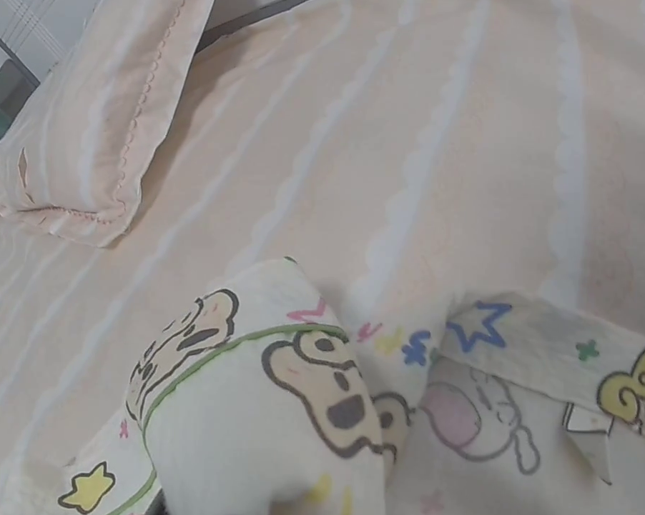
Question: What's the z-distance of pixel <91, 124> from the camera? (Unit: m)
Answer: Approximately 0.295 meters.

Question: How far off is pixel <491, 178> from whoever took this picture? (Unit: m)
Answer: Somewhere near 0.189 meters.

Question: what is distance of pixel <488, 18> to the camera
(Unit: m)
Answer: Roughly 0.292 meters.

